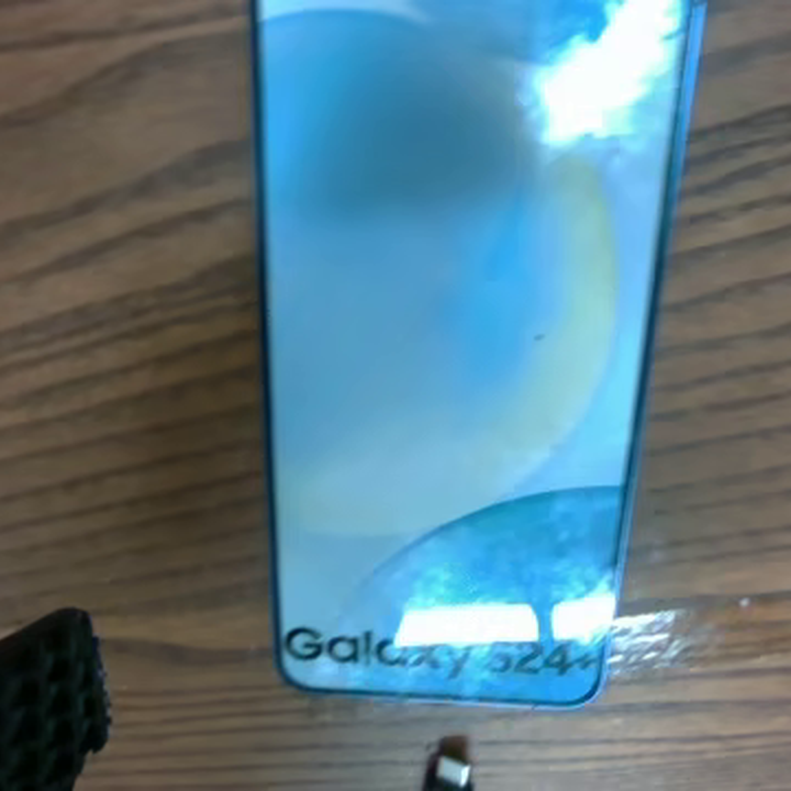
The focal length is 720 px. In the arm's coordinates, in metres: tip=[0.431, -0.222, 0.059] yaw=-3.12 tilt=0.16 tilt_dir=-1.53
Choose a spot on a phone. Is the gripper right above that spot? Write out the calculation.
Phone: at (475, 119)
Spot straight below the gripper: (442, 484)
Offset right in the image ≈ 0.005 m
Offset up in the image ≈ 0.070 m
Image right, in the arm's axes = (cos(yaw), sin(yaw)) = (cos(-3.12), sin(-3.12)) = (-1.000, -0.022)
Image up, in the arm's axes = (-sin(yaw), cos(yaw)) = (0.022, -1.000)
Move = offset right × image right + offset up × image up = 0.005 × (-1.000, -0.022) + 0.070 × (0.022, -1.000) = (-0.003, -0.070) m
Goal = tip + move = (0.431, -0.222) + (-0.003, -0.070) = (0.428, -0.292) m
Distance to move = √((-0.003)² + (-0.070)²) = 0.070 m
Lined up (within 0.02 m)? 0.070 ≥ 0.02, so no
